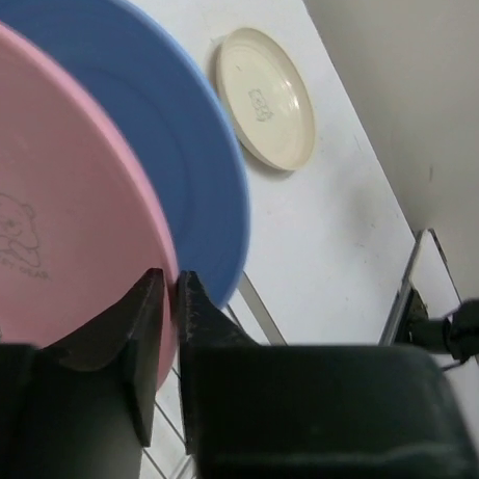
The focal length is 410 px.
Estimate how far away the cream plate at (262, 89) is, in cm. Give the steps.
Actual span ≈ 20.0 cm
Opposite edges: (235, 31), (297, 168)
Span in pixels = √((297 − 235)² + (168 − 31)²) = 150 px
Distance = focal length × actual span / span in pixels = 410 × 20.0 / 150 = 54.7 cm
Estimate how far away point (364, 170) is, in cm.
74.7
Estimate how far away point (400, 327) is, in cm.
69.7
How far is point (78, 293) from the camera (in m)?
0.185
